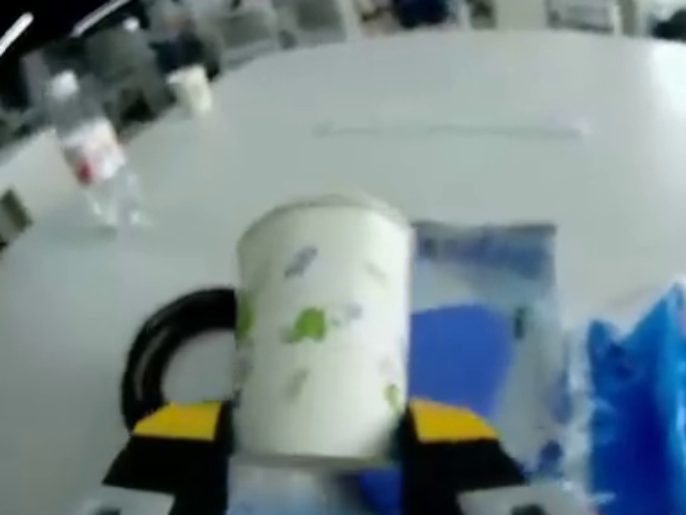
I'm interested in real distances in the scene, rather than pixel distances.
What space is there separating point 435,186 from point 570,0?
2.945 m

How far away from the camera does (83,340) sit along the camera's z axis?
0.242m

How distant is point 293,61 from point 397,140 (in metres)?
0.579

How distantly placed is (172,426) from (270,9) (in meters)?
2.898

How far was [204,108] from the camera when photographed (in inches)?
24.87

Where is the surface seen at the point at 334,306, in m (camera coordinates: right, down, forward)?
(-0.002, 0.013, 0.102)

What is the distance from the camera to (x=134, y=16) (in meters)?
4.031

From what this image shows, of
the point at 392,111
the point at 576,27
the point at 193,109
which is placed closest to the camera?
the point at 392,111

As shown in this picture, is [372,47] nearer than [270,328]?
No

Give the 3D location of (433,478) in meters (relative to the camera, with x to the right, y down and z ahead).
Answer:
(0.021, 0.049, 0.073)

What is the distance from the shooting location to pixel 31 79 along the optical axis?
3585mm

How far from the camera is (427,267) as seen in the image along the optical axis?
8.66 inches

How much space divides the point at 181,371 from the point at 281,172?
0.228 metres

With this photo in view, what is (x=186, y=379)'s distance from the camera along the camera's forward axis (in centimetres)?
20.1

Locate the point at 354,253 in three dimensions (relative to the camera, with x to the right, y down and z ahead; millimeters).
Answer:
(3, -1, 112)

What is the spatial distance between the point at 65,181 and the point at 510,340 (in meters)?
2.083

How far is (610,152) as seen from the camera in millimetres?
282

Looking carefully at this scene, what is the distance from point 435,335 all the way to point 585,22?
10.196 ft

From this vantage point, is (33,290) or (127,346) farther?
(33,290)

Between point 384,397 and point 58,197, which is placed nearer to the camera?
point 384,397

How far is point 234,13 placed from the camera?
90.85 inches

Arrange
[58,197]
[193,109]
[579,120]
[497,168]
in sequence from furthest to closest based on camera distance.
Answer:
1. [58,197]
2. [193,109]
3. [579,120]
4. [497,168]

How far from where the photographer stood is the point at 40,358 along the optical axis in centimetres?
23.3
